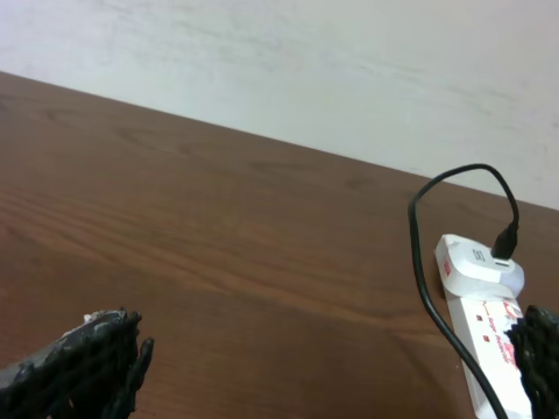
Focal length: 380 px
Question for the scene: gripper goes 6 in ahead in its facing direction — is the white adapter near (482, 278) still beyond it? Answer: yes
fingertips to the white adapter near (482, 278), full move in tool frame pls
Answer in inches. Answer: right by 5.5, down by 4.7, forward by 7.9
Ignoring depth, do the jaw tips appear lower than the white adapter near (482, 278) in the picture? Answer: yes
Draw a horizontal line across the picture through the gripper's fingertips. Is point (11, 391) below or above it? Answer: below
